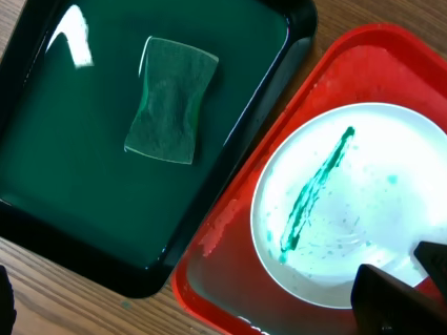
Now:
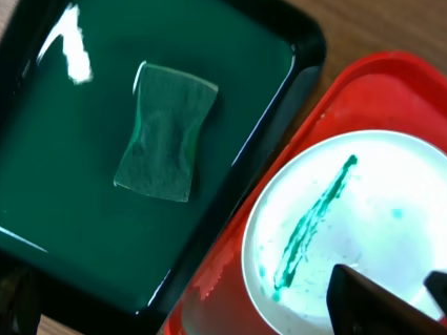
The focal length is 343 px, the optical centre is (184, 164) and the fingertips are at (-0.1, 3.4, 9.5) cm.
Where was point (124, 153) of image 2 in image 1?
[133, 120]
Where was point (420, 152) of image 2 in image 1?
[410, 121]
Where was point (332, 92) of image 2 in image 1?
[324, 63]
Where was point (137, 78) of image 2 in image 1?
[144, 51]
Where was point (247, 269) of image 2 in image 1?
[256, 234]
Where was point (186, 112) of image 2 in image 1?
[190, 81]
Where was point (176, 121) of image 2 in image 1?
[180, 89]
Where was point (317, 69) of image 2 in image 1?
[309, 40]
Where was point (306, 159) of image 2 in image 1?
[307, 131]
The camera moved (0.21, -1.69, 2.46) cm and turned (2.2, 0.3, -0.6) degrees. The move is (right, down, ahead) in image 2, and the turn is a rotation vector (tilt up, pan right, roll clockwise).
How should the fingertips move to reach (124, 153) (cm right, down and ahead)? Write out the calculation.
Match in image 1: (133, 120)
Lens distortion: small
With the camera's turn undone = (133, 120) rotated by (-2.2, -0.3, 0.6) degrees = (132, 133)
Shift in y = 133 - 153 = -20 px
Pixels from centre = 133 - 164 = -31 px
Depth = (focal length * move down - pixels from centre * move ahead) / shift = (343 * (-1.69) - (-31) * 2.46) / (-20) = (-579.67 - (-76.26)) / (-20) = -503.41 / (-20) = 25.2 cm
Right of the camera = (x - centre x) * depth / focal length = (124 - 184) * 25.2 / 343 = -4.4 cm
Down from the camera = (y - centre y) * depth / focal length = (153 - 164) * 25.2 / 343 = -0.8 cm
From the fingertips = (right, down, depth) - fingertips = (-4.4, -0.8, 25.2) - (-0.1, 3.4, 9.5) = (-4.3, -4.2, 15.7) cm
Between the fingers? no
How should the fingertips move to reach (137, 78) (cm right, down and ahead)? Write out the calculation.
Match in image 1: (144, 51)
Lens distortion: small
With the camera's turn undone = (144, 51) rotated by (-2.2, -0.3, 0.6) degrees = (144, 65)
Shift in y = 65 - 78 = -13 px
Pixels from centre = 65 - 164 = -99 px
Depth = (focal length * move down - pixels from centre * move ahead) / shift = (343 * (-1.69) - (-99) * 2.46) / (-13) = (-579.67 - (-243.54)) / (-13) = -336.13 / (-13) = 25.9 cm
Right of the camera = (x - centre x) * depth / focal length = (137 - 184) * 25.9 / 343 = -3.5 cm
Down from the camera = (y - centre y) * depth / focal length = (78 - 164) * 25.9 / 343 = -6.5 cm
From the fingertips = (right, down, depth) - fingertips = (-3.5, -6.5, 25.9) - (-0.1, 3.4, 9.5) = (-3.4, -9.9, 16.4) cm
Between the fingers? no
